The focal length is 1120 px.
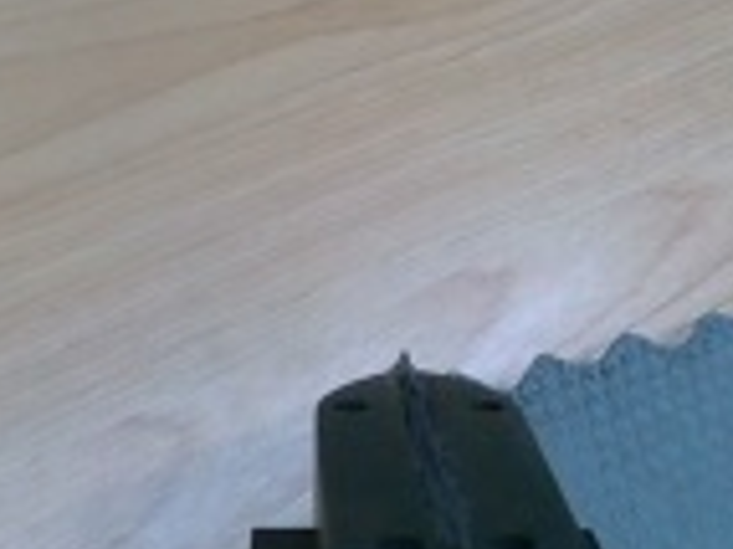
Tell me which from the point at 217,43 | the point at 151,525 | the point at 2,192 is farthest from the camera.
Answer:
the point at 217,43

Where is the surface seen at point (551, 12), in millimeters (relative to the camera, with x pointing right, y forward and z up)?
(30, 191, 42)

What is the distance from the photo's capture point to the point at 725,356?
0.153 meters

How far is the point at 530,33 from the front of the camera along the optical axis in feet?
0.616

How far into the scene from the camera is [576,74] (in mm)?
184

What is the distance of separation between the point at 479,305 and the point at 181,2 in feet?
0.228

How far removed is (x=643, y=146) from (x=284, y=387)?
0.071 meters

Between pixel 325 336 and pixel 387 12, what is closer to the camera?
pixel 325 336

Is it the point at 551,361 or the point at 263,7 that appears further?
the point at 263,7

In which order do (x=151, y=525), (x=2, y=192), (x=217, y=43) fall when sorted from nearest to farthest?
(x=151, y=525) < (x=2, y=192) < (x=217, y=43)

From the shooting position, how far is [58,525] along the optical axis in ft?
0.425

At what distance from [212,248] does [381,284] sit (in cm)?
2.4

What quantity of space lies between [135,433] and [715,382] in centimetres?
7.6

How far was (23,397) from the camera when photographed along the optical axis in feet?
0.454

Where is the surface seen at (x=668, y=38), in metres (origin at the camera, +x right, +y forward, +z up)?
(0.049, 0.192, 0.038)

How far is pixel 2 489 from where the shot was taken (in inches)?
5.16

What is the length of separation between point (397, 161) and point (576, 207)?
0.027 meters

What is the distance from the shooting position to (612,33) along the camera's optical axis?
190mm

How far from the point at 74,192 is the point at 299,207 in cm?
3.2

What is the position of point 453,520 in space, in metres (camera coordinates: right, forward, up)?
(0.007, 0.087, -0.020)

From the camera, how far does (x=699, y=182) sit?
6.89 inches

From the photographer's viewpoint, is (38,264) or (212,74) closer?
(38,264)

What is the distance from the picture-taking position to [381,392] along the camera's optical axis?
0.394 ft
